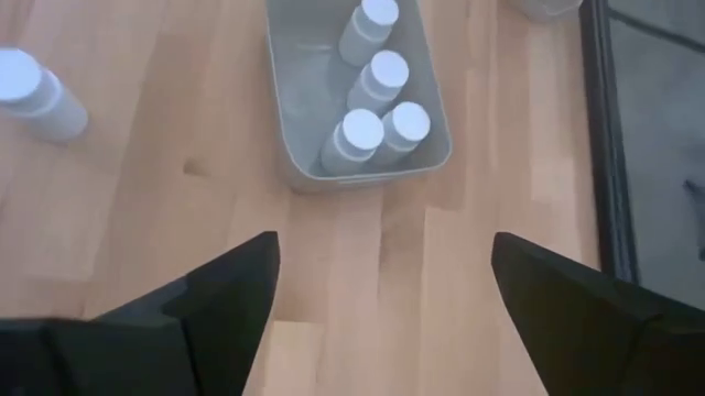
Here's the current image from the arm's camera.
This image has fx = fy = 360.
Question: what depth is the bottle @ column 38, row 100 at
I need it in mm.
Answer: About 234 millimeters.

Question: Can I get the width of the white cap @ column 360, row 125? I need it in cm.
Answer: About 3.5 centimeters.

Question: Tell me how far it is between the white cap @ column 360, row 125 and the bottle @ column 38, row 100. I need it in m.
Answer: About 0.222 meters.

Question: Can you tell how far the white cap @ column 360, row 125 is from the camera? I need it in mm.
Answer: About 289 millimeters.

